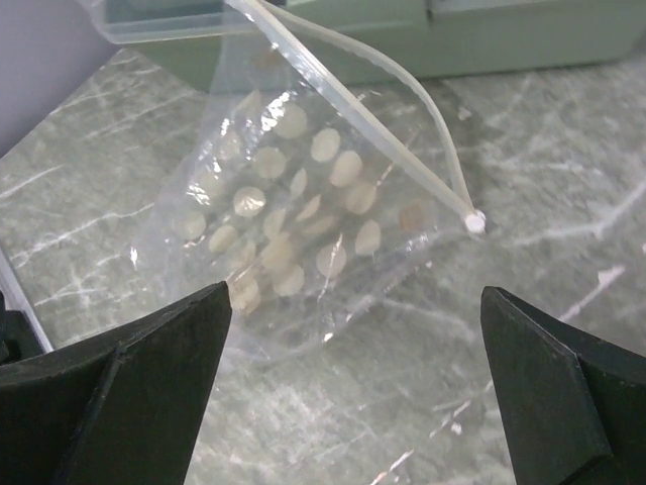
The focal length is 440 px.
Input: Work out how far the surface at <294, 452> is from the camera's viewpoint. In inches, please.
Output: about 14.2 inches
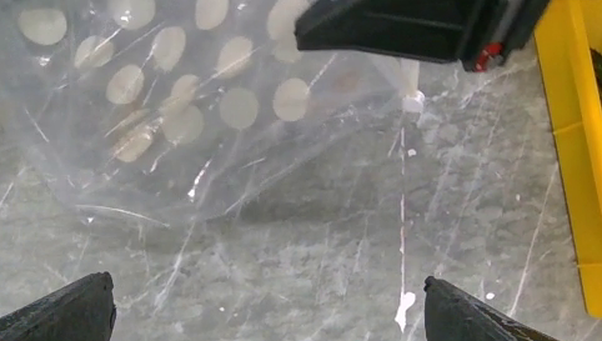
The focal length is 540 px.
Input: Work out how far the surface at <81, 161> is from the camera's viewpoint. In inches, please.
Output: about 15.3 inches
